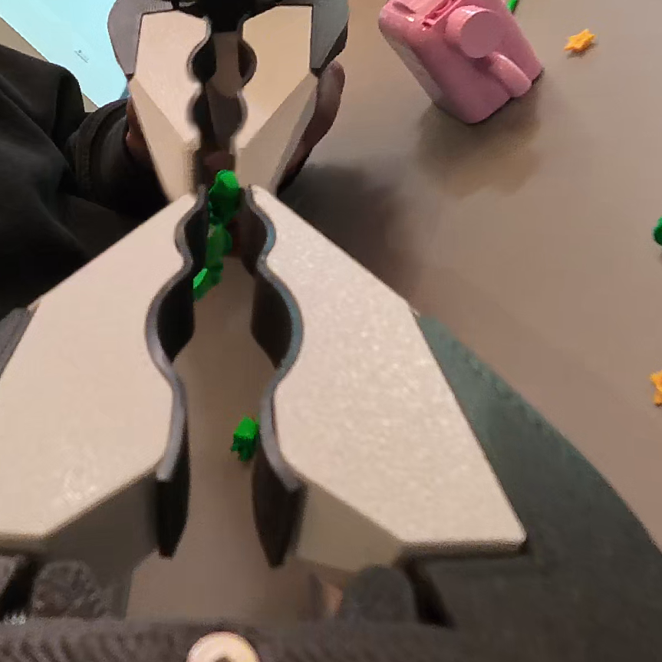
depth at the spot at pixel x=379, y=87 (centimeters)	32.1
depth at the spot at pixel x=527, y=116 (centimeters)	23.4
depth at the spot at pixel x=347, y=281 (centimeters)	10.3
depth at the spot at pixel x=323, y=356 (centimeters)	8.9
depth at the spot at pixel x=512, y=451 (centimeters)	8.1
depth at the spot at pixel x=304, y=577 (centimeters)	18.4
